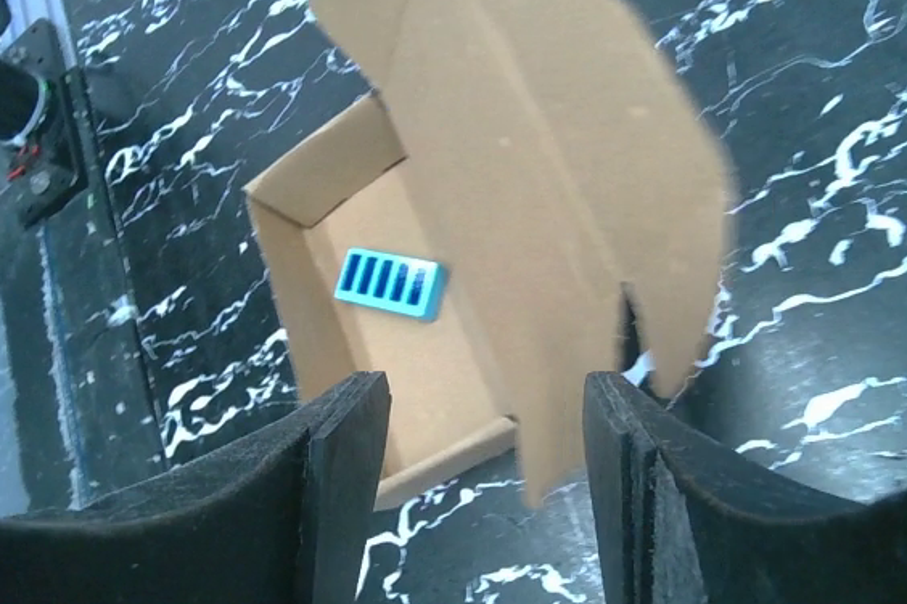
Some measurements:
The distance from the fingertips to the small blue ribbed block at [380, 281] is 201 mm.
The lateral shift required before the jaws line up with the box at [531, 150] is 14 mm right.
The gripper's remaining advance to be level with the box at [531, 150] is 83 mm.
